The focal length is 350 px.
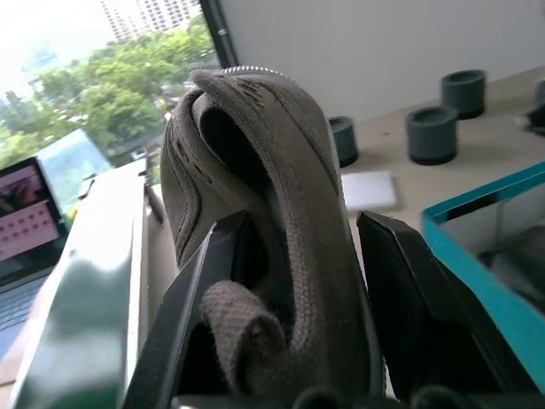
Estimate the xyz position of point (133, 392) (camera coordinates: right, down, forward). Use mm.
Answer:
(-25, 34, 63)

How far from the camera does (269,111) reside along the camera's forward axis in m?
0.088

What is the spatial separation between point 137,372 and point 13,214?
2.199ft

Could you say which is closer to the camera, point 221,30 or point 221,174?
point 221,174

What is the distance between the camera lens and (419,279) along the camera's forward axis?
6.5 centimetres

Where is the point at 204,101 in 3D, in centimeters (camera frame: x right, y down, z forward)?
(-1.8, -2.7, 9.1)

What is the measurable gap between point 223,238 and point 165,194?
0.167ft

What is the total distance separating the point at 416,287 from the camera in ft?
0.211

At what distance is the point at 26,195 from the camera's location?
588 millimetres

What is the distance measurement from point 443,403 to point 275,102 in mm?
75

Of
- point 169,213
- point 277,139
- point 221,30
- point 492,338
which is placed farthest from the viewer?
point 221,30

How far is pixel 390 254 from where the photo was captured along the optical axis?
0.074 meters

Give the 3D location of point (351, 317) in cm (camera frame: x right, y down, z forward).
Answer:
(1.7, 2.4, 7.3)

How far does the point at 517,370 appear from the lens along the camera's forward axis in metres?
0.062

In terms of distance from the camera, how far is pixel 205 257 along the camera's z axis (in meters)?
0.074

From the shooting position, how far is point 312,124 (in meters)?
0.098

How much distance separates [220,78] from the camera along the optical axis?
0.089 metres

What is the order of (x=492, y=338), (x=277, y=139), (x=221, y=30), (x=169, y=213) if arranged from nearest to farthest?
(x=492, y=338) → (x=277, y=139) → (x=169, y=213) → (x=221, y=30)

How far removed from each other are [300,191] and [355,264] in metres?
0.022

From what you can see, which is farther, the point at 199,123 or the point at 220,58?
the point at 220,58

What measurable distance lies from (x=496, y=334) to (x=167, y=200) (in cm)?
9.8

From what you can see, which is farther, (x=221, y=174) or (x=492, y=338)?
(x=221, y=174)
